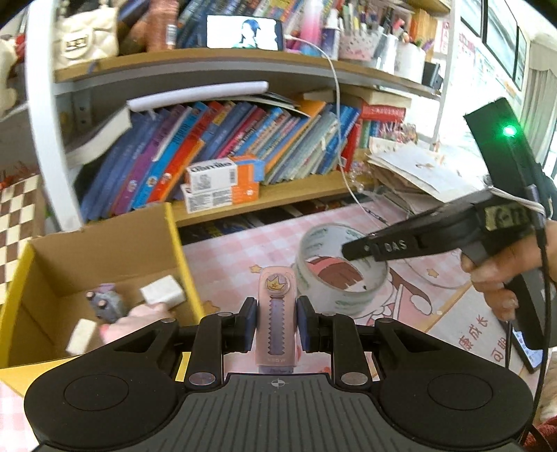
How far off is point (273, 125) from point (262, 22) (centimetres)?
22.1 centimetres
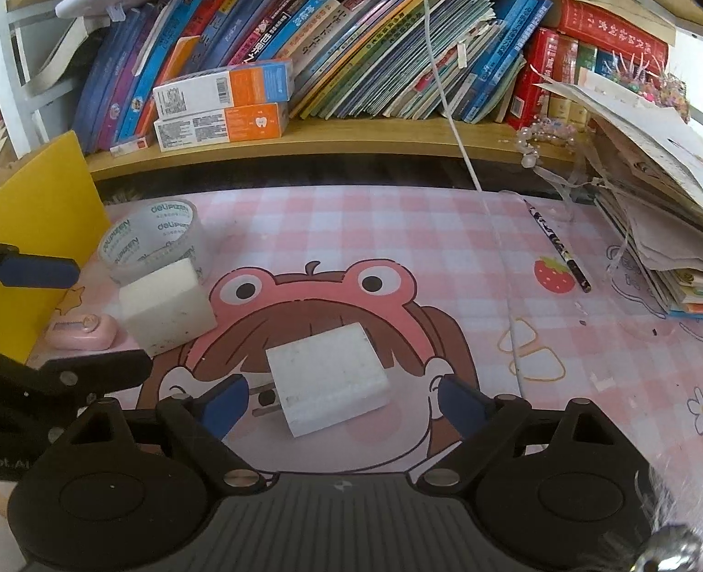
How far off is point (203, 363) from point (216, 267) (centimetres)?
8.6 centimetres
